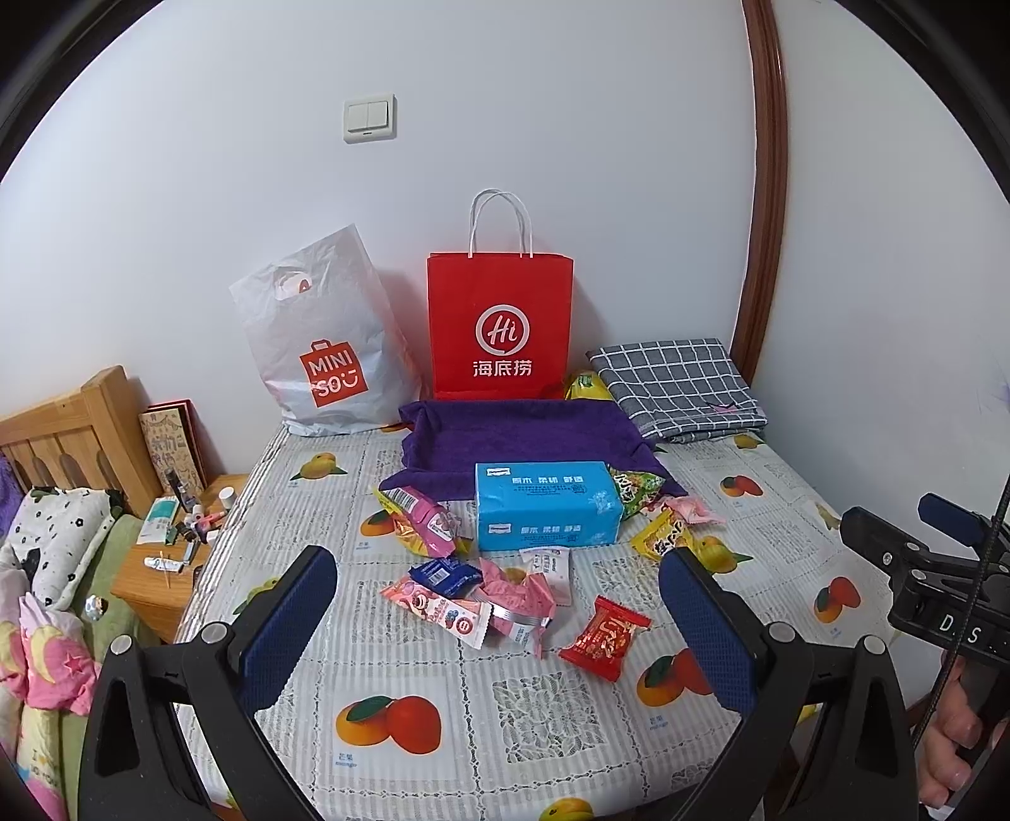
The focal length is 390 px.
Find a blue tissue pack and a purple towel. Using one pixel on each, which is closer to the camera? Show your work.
Blue tissue pack: at (528, 503), depth ≈ 38.7 cm
Purple towel: at (454, 437), depth ≈ 59.7 cm
Depths: 38.7 < 59.7
Answer: blue tissue pack
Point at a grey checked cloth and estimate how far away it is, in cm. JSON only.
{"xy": [682, 391], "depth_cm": 67.4}
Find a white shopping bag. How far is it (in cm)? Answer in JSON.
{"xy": [324, 337], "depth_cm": 50.7}
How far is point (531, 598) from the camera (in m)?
0.293
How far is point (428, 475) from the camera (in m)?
0.457
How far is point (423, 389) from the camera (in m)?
0.669
